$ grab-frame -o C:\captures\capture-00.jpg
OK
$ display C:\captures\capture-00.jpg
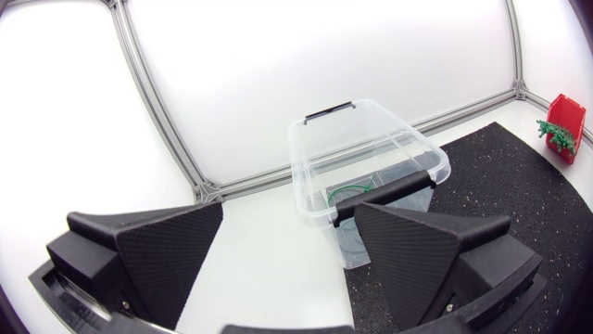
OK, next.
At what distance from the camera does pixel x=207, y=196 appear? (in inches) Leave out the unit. 23.9
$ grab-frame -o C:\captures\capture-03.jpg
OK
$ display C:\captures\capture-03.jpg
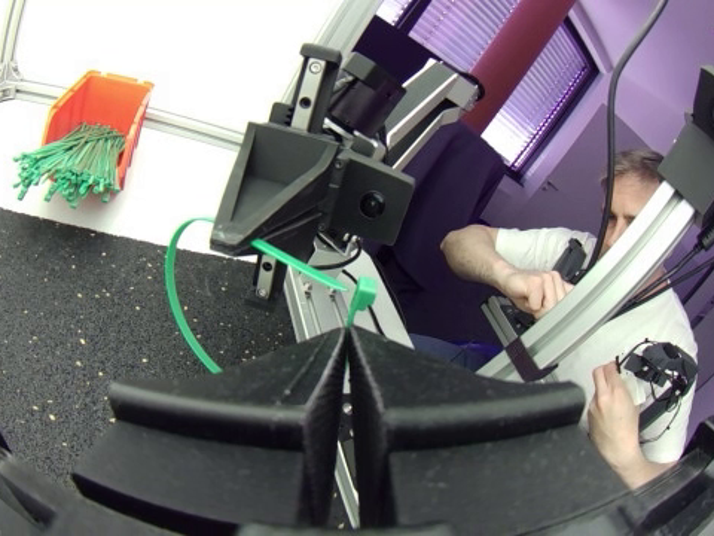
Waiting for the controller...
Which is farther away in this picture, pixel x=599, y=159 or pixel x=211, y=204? pixel x=599, y=159
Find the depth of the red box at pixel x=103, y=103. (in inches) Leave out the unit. 17.1
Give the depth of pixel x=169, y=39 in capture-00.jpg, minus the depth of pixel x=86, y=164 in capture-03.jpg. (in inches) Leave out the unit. 5.3
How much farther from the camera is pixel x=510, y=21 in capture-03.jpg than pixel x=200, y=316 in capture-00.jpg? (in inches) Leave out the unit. 59.2
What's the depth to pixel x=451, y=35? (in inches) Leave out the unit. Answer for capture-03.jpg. 87.3
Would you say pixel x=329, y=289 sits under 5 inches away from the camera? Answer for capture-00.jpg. no
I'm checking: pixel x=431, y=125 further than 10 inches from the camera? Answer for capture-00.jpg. yes
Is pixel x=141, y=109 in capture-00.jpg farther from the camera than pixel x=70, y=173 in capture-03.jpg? yes
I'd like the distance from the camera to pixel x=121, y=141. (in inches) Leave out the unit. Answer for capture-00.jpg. 14.6
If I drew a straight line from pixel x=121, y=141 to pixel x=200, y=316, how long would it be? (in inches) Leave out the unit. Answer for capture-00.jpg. 16.3
